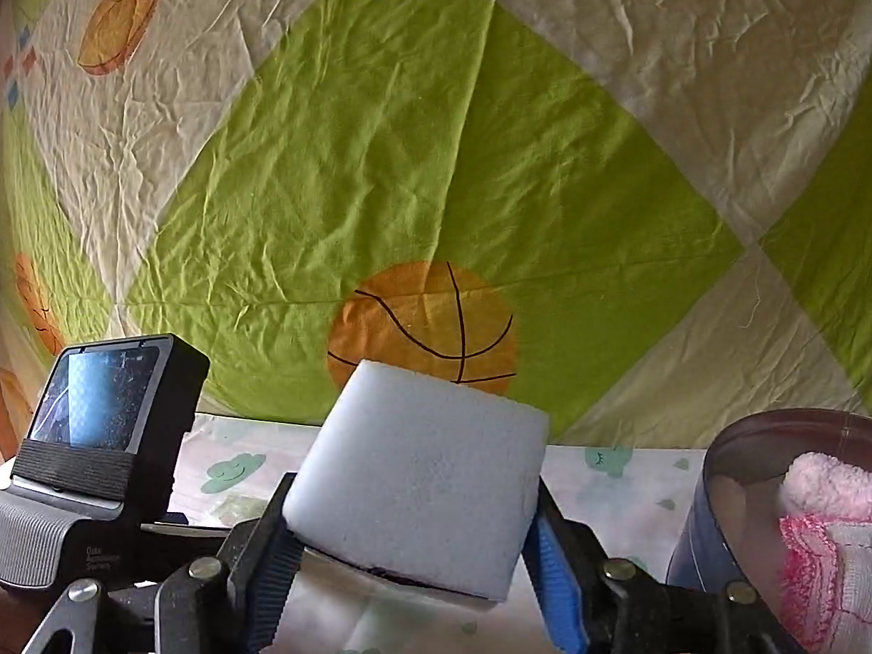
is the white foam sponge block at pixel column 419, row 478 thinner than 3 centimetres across no
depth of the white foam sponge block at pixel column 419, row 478 I'd say 102 millimetres.
